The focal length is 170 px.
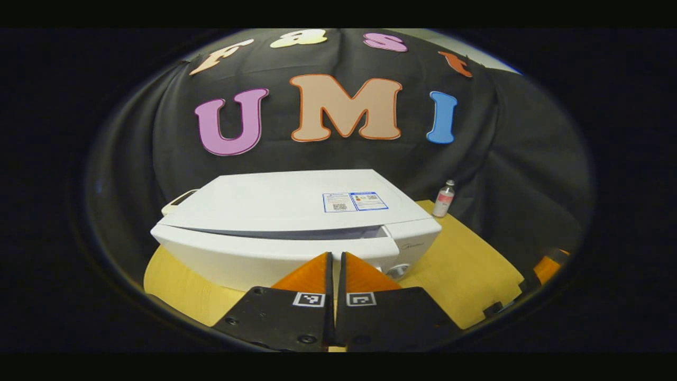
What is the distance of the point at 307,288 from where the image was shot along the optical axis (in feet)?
0.284

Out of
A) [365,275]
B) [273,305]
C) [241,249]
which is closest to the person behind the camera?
[273,305]

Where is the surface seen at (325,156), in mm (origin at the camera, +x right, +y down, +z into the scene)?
(-46, -142, 546)

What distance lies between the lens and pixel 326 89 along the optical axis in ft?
1.420

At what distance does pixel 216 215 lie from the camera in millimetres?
191

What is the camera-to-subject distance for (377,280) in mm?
96

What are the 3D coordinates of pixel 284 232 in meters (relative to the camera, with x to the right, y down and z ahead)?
(-0.060, 0.049, 0.176)

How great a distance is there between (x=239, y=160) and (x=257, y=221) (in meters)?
0.437

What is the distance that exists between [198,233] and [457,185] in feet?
2.842

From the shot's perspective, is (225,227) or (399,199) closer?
(225,227)

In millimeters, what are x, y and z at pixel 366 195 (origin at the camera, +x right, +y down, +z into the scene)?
(44, 3, 263)

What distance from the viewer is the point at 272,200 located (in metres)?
0.237

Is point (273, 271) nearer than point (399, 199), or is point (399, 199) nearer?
point (273, 271)

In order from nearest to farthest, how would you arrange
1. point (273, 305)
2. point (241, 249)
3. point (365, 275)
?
point (273, 305) → point (365, 275) → point (241, 249)

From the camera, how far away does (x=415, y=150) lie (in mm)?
538

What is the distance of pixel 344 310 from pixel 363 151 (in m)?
0.533

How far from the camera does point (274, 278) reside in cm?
16.6

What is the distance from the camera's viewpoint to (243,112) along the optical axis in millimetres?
427

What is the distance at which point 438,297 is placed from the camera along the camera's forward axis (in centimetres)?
26.5

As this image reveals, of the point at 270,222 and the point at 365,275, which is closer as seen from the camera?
the point at 365,275

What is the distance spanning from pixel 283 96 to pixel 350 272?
55.1cm

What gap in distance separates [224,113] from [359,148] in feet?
1.627

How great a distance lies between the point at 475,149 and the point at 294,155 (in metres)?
0.742
